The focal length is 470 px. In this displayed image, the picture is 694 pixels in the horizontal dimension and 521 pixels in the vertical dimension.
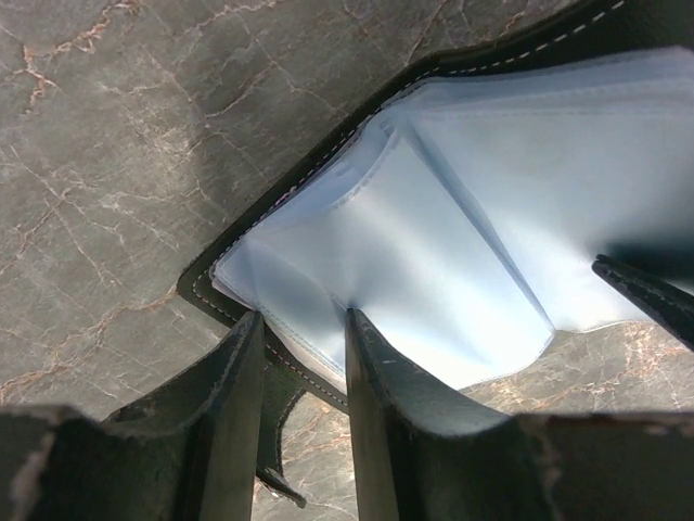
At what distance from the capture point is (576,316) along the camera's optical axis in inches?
6.21

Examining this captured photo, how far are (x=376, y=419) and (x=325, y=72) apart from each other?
3.34 inches

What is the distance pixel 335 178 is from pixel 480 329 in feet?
0.228

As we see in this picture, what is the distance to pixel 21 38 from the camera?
0.338ft

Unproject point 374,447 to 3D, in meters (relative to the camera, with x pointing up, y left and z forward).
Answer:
(-0.031, -0.004, 0.079)

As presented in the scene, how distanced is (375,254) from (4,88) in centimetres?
10.4

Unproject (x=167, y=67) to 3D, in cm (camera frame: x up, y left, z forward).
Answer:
(4.7, 4.4, 11.2)

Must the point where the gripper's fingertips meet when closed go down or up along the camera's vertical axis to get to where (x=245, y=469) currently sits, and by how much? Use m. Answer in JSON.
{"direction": "down", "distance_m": 0.025}

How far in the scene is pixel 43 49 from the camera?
0.105 meters

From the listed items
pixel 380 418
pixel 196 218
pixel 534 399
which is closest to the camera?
pixel 380 418

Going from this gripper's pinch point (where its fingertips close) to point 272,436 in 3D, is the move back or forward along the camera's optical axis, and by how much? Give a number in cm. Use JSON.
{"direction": "forward", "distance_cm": 2.9}

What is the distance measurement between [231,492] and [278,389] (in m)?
0.086

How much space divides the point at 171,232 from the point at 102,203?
2.0 cm

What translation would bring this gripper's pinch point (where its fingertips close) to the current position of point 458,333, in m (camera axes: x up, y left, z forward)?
(-0.005, -0.049, 0.005)

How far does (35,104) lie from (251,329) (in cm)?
7.8

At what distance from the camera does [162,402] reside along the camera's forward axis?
0.249 feet

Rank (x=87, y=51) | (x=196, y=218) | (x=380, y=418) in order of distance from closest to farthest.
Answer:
(x=380, y=418), (x=87, y=51), (x=196, y=218)

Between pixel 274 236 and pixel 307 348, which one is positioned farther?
pixel 307 348

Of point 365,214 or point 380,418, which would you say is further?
point 365,214

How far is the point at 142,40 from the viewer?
108 mm

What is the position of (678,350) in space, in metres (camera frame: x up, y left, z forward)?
(-0.035, -0.127, 0.190)

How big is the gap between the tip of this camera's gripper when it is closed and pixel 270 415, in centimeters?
4.6

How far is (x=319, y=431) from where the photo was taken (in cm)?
18.3

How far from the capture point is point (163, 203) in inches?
5.04

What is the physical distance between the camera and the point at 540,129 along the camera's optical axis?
0.400 feet

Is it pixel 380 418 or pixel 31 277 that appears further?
pixel 31 277

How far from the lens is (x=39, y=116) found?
112 mm
